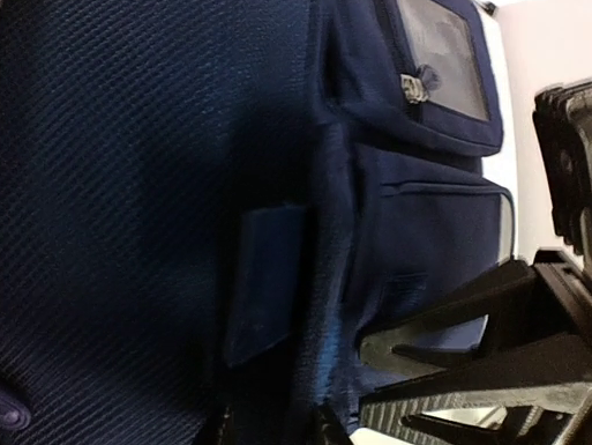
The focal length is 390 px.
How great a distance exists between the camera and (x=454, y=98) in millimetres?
203

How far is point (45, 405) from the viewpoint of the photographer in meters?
0.08

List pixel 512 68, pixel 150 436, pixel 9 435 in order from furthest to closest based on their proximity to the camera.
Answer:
1. pixel 512 68
2. pixel 150 436
3. pixel 9 435

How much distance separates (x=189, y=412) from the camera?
0.336ft

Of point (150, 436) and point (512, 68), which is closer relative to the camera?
point (150, 436)

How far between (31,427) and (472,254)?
21.4cm

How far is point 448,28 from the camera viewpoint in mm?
216

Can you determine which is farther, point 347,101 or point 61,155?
point 347,101

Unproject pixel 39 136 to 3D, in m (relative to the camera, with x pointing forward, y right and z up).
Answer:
(0.076, -0.059, 0.020)

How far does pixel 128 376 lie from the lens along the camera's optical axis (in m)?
0.09

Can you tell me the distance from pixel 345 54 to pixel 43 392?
5.79 inches

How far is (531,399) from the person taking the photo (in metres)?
0.10

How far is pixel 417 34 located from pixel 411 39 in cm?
1.1

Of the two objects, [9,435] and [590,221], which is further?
[590,221]

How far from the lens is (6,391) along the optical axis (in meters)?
0.07

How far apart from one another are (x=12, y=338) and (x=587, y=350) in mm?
164

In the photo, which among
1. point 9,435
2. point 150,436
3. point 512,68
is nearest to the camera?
point 9,435

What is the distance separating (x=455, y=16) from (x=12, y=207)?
265 mm

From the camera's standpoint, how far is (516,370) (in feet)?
0.35

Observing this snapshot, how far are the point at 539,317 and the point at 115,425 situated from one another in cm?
16.1

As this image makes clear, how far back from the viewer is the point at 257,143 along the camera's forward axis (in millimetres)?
111

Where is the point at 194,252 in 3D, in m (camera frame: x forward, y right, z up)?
(0.100, -0.026, -0.008)

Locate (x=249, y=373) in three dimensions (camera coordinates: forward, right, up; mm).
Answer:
(109, -13, -44)
